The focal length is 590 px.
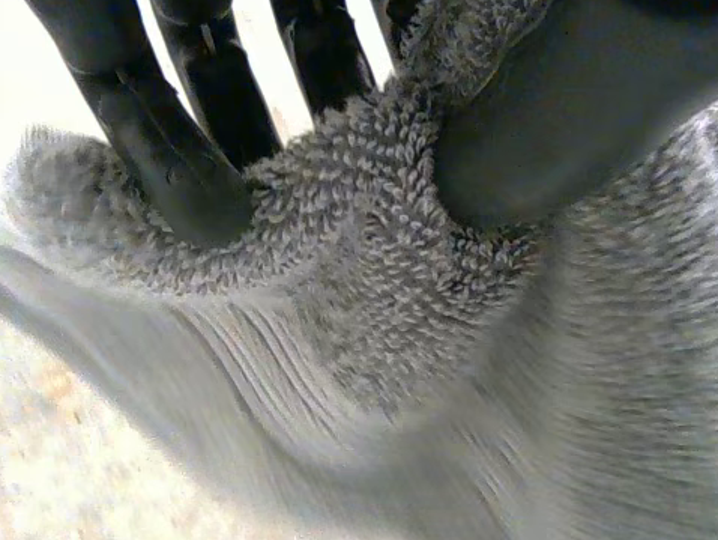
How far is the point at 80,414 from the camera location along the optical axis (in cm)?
50.7

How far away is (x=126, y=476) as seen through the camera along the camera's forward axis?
1.662 ft

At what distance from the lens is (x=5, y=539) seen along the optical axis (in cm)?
47.8

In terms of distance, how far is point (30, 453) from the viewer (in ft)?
1.617

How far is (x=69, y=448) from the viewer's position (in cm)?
50.0

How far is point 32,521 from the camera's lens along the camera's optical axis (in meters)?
0.484

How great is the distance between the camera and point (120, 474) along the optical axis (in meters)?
0.506

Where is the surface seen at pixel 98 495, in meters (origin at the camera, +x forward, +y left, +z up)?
(0.499, 0.214, -0.185)

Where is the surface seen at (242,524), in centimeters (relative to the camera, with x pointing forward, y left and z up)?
(51.9, 10.0, -21.8)

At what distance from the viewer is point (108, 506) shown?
49.9cm

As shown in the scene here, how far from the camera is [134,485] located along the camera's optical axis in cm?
50.7
